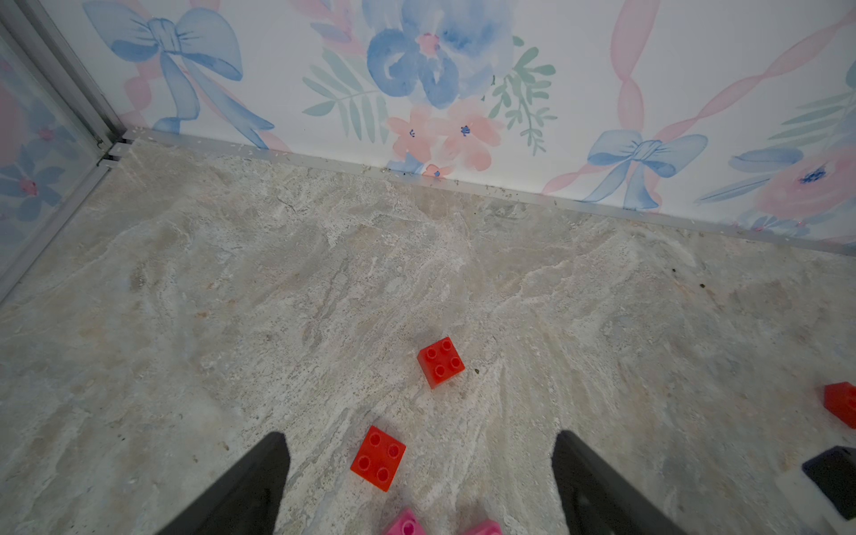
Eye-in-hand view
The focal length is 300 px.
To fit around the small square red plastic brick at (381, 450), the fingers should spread 3 cm.
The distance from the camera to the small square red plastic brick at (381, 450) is 23 cm.
